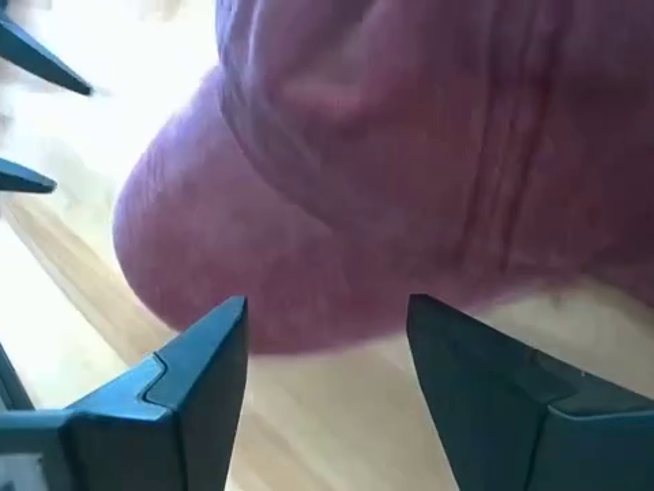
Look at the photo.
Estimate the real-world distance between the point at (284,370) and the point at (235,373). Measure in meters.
0.080 m
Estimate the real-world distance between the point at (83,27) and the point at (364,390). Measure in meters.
0.346 m
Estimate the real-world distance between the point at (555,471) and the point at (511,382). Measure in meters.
0.013 m
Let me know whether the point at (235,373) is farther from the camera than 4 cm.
yes
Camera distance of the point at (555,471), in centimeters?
6.0 cm
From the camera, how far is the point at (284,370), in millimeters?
164 mm
